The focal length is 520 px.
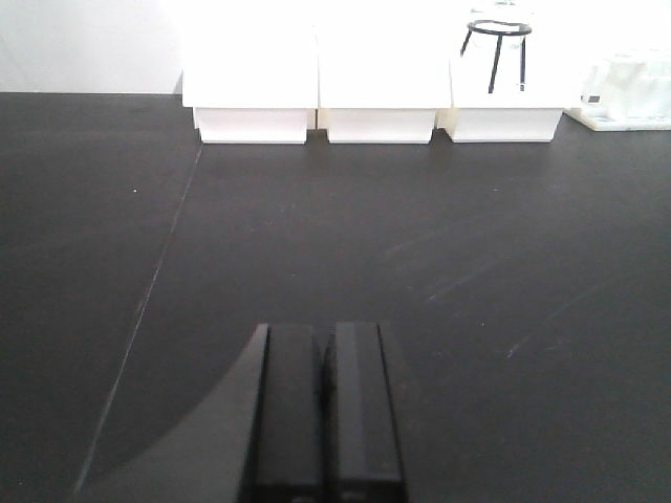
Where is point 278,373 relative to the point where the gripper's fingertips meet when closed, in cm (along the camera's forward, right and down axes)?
(-2.5, -0.8, -0.3)

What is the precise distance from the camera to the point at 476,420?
11.46 inches

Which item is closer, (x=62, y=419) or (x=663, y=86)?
(x=62, y=419)

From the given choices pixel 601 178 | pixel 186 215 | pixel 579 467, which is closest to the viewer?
pixel 579 467

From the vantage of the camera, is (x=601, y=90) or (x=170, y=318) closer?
(x=170, y=318)

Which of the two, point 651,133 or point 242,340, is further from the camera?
point 651,133

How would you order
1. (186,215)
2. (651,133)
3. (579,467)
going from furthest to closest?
(651,133) > (186,215) > (579,467)

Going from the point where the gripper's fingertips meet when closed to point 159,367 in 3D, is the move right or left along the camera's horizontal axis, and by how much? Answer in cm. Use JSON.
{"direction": "left", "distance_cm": 10.0}

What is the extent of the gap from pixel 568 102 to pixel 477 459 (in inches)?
19.50

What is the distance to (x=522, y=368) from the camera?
32.6 centimetres

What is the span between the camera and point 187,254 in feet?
1.410

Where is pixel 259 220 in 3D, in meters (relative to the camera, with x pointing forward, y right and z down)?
(0.480, -0.058, -0.007)

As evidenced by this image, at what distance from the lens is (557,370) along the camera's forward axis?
1.064 feet

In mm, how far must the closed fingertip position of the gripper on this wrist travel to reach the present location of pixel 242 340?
233

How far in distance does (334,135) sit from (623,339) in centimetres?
39.7

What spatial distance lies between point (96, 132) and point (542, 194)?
0.534 meters

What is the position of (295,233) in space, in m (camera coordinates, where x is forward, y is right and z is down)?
(0.463, -0.024, 0.004)

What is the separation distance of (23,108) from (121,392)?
22.89 inches

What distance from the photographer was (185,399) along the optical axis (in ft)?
0.982

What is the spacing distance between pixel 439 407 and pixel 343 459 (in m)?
0.240

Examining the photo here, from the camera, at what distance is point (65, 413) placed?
289 mm

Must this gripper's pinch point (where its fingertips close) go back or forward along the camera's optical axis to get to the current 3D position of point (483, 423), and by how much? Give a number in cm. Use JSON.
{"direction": "forward", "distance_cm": 16.8}

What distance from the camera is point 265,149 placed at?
62.8 cm

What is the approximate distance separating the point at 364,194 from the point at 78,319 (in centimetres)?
28.9

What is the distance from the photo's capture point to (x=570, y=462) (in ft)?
0.883

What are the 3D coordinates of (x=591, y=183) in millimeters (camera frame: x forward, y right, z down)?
(564, 292, -48)

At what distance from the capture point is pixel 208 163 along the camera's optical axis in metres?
0.587
